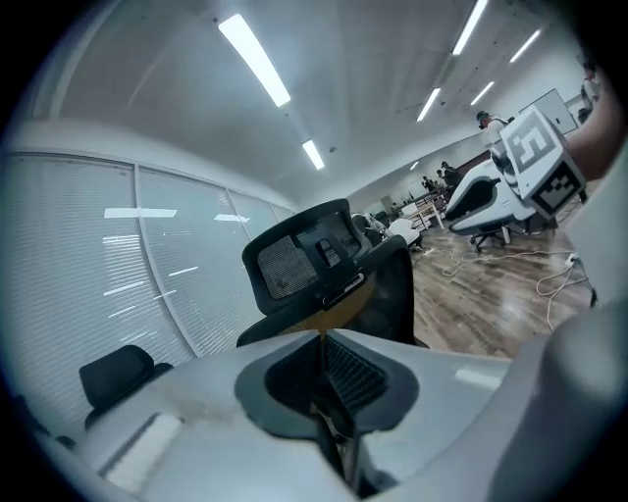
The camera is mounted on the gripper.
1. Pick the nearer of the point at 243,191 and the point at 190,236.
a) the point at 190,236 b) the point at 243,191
a
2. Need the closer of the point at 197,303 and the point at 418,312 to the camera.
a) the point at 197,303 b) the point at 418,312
a
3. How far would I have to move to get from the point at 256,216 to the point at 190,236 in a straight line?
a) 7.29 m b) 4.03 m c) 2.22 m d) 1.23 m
d
